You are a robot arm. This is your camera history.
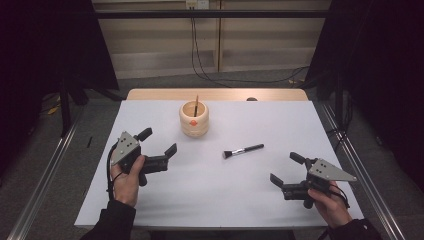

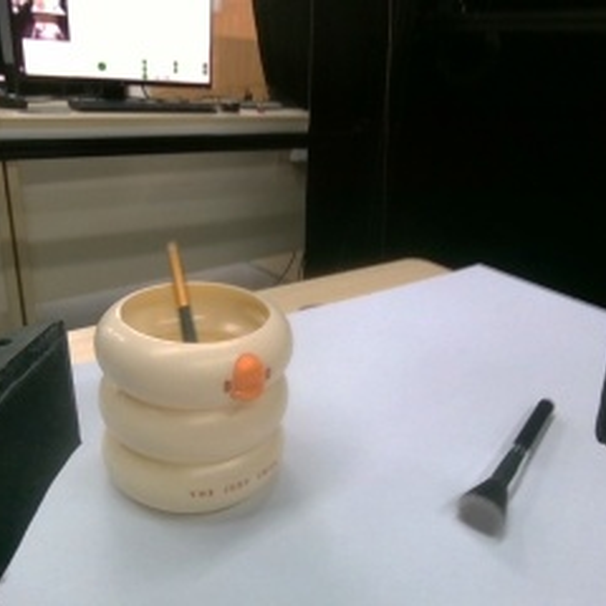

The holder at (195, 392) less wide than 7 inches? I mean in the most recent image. yes
